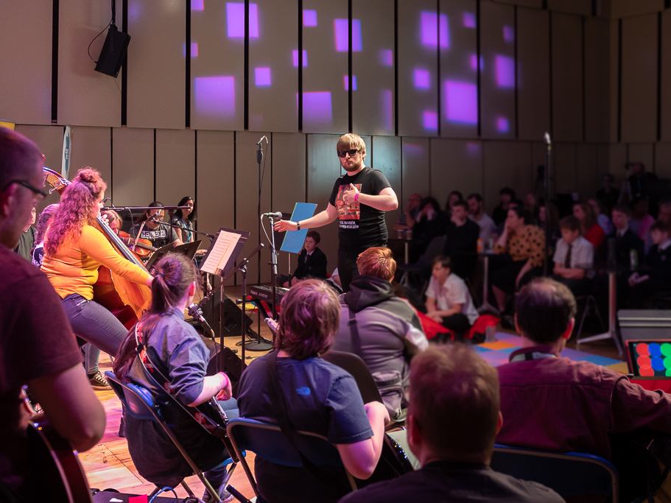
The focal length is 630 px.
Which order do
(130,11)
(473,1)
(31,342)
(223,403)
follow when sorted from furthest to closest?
1. (473,1)
2. (130,11)
3. (223,403)
4. (31,342)

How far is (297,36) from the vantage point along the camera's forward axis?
5.18m

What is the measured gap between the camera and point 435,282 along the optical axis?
6.24 meters

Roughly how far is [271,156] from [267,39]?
1.00m

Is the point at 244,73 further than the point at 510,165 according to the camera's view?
No

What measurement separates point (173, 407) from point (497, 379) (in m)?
1.49

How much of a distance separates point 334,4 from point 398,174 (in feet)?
5.00

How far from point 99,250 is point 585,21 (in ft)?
30.5

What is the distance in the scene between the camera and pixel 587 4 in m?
10.1

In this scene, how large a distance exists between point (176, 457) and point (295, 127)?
3271 mm

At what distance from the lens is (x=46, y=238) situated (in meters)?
3.63

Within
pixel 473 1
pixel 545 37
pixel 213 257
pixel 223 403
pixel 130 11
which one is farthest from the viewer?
pixel 545 37

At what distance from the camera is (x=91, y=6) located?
16.4 feet

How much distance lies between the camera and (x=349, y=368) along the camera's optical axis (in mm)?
2363

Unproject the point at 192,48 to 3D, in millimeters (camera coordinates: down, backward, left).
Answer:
(-1645, -5110, 1160)

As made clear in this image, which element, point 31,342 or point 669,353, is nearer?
point 31,342

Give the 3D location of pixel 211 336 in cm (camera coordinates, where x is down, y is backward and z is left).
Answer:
(62, -455, 89)

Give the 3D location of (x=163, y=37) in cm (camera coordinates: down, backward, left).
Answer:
(-172, -508, 139)

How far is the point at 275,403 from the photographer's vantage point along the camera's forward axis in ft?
5.91

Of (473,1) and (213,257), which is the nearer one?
(213,257)

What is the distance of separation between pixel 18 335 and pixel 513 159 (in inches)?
305

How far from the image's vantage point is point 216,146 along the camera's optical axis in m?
5.09

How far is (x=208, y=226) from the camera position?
16.5 ft
